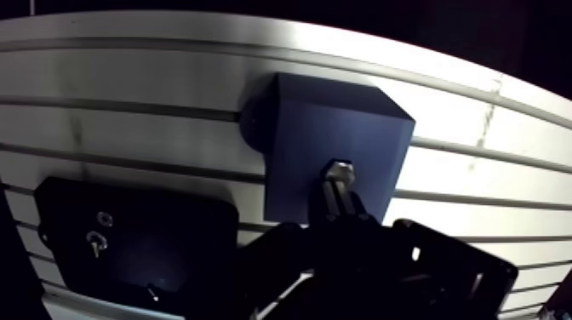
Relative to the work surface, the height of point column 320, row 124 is 70mm.
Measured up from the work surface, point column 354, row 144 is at 70mm.
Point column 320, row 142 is 71mm above the work surface.
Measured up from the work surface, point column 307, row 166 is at 70mm.
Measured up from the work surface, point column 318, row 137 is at 70mm.
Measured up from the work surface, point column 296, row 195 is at 70mm.
